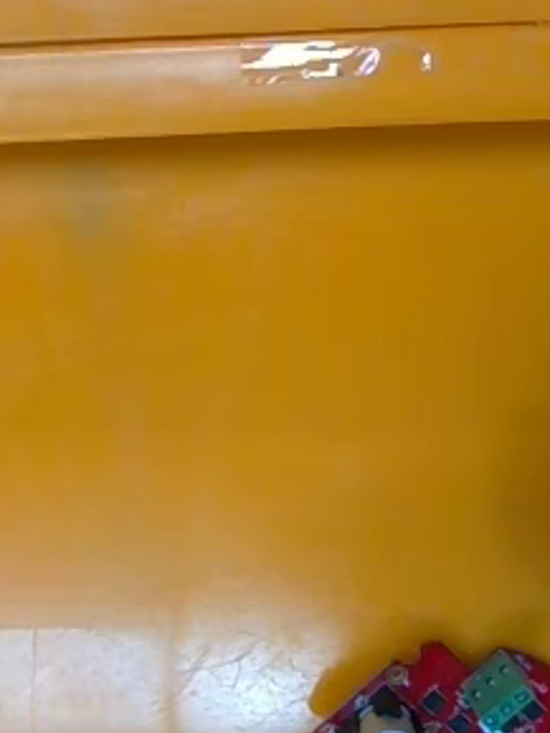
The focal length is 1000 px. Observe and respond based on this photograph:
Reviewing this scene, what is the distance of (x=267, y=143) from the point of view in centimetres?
23.1

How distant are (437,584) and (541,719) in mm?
51

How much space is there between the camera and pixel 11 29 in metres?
0.165

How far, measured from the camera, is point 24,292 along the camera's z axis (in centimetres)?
24.9

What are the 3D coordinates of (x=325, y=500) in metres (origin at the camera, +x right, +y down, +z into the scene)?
(0.014, 0.035, 0.260)

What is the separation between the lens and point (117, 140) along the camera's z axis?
234 millimetres

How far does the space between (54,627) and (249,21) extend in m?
0.185

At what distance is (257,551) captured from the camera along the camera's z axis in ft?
0.877

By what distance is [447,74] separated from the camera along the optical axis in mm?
160

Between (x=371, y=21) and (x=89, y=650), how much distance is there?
0.195 metres

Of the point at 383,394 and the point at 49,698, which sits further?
the point at 49,698

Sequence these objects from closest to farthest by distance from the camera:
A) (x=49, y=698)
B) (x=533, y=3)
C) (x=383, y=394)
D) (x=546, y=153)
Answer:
(x=533, y=3), (x=546, y=153), (x=383, y=394), (x=49, y=698)

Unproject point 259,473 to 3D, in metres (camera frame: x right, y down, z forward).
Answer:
(-0.004, 0.028, 0.259)

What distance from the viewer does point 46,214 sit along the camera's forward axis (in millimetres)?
242

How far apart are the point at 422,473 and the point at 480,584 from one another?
0.037 m

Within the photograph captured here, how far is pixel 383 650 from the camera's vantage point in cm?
27.4

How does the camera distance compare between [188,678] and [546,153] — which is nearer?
[546,153]

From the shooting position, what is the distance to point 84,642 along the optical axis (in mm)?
283

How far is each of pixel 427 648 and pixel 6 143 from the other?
0.173m

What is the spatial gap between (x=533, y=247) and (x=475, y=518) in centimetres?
7.3

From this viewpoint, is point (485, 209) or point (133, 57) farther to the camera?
point (485, 209)

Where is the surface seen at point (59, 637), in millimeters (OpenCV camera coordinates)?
(-60, 76, 283)

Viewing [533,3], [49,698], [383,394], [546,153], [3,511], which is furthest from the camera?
[49,698]
